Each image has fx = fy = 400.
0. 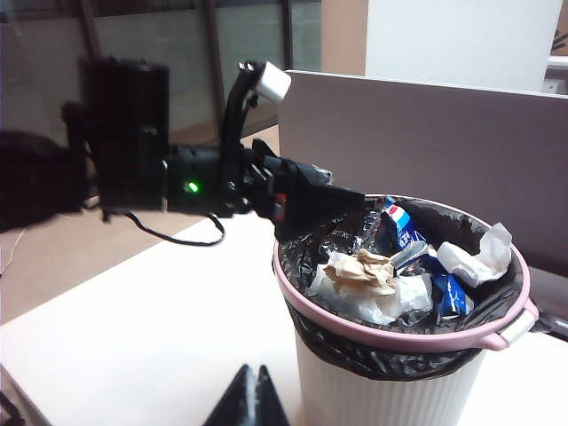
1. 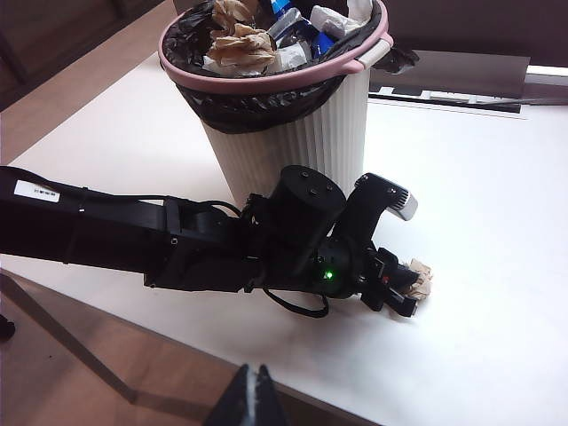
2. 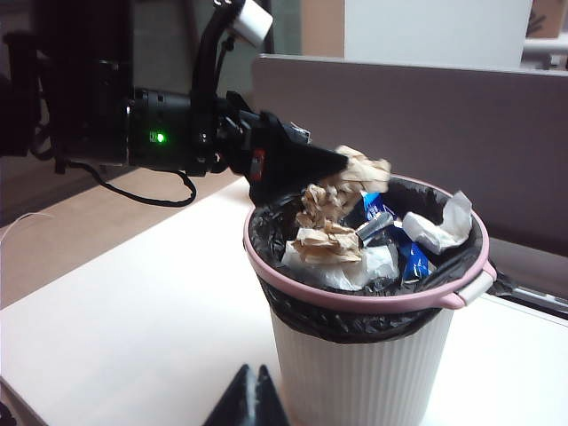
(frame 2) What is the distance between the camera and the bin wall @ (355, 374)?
roughly 0.39m
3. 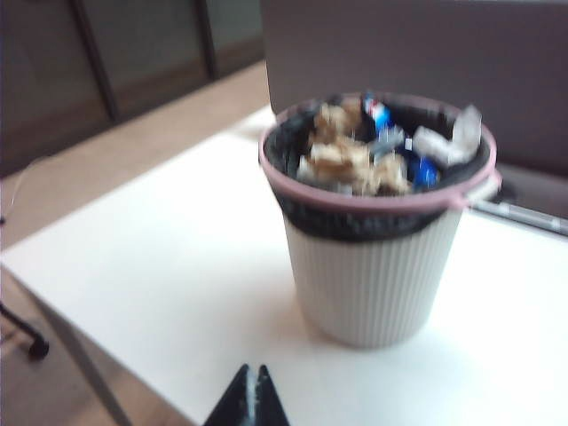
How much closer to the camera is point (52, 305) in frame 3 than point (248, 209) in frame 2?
0.39m
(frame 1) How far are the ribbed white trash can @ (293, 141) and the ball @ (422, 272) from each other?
roughly 0.22m
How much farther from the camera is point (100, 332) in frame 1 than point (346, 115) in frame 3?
0.92m
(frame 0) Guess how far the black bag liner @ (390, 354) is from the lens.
roughly 0.31m
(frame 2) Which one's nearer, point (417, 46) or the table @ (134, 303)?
the table @ (134, 303)
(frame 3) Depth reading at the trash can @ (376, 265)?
roughly 0.41m
